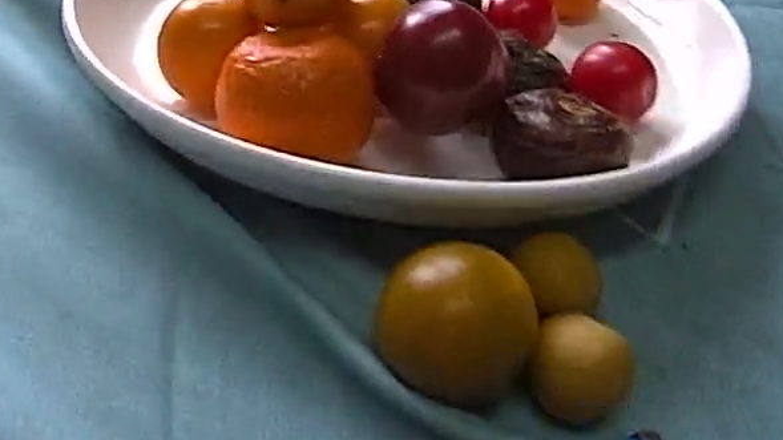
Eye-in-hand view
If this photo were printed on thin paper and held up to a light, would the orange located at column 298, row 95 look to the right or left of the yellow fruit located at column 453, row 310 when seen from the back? right
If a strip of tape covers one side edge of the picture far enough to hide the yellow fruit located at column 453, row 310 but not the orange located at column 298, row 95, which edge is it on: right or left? right
